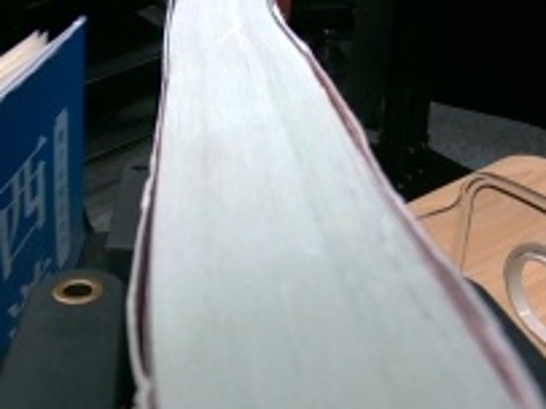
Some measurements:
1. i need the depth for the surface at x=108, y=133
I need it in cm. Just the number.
195.8
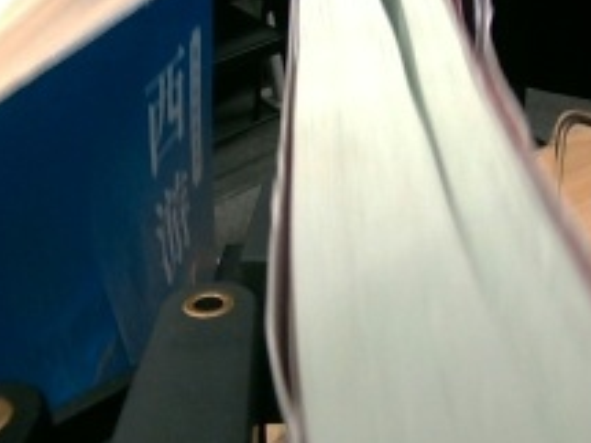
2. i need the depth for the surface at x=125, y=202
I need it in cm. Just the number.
13.2
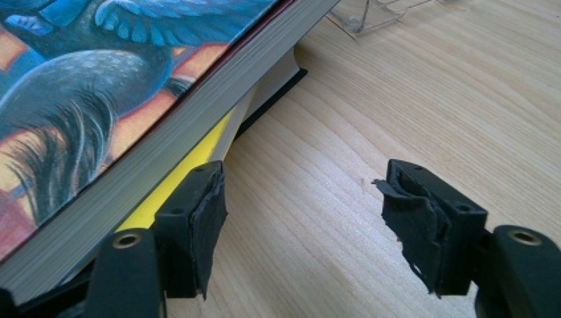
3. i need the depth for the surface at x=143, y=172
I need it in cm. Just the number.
8.7
